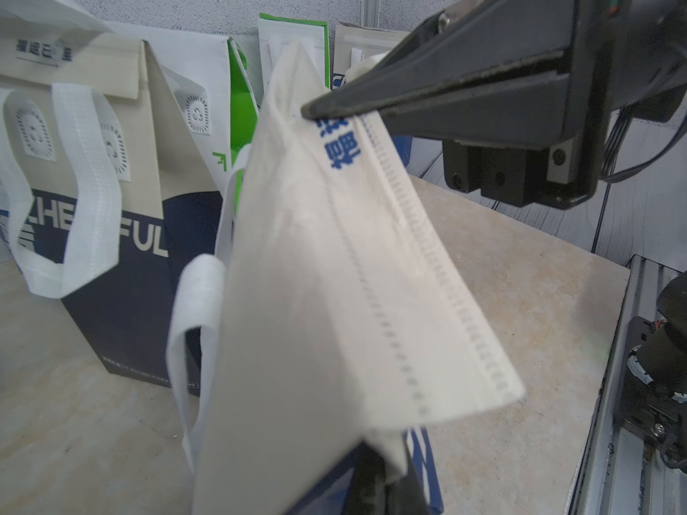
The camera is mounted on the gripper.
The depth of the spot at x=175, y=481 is 9.5 inches.
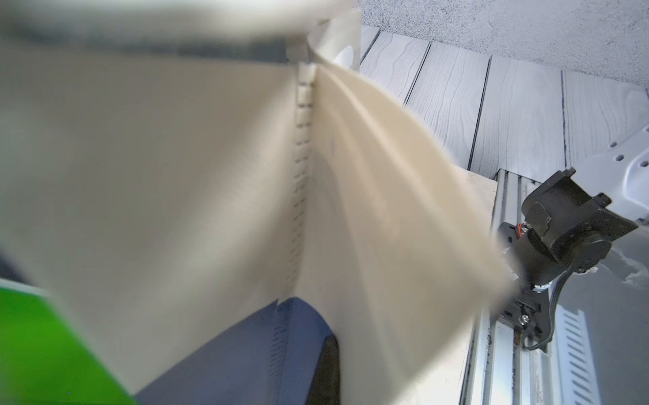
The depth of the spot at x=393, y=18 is 20.6 inches.
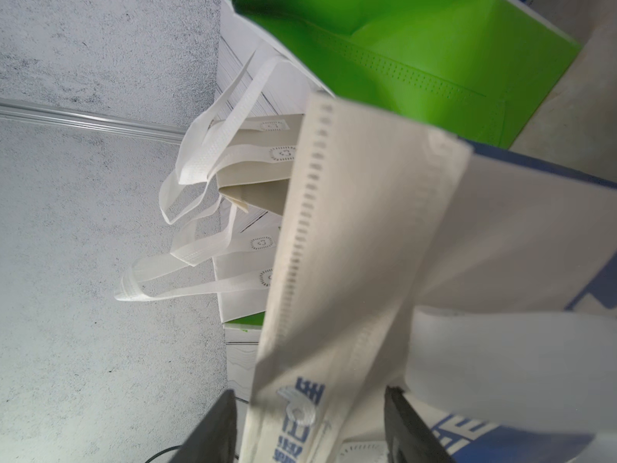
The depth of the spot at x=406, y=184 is 2.5 inches.
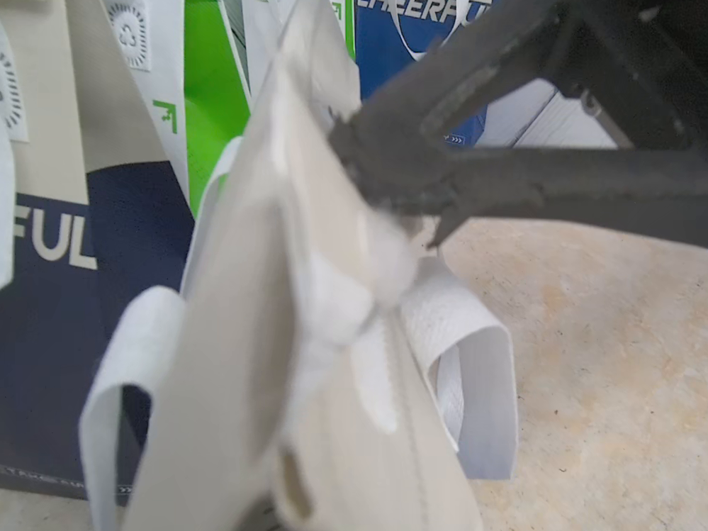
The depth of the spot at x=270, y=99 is 3.0 inches.
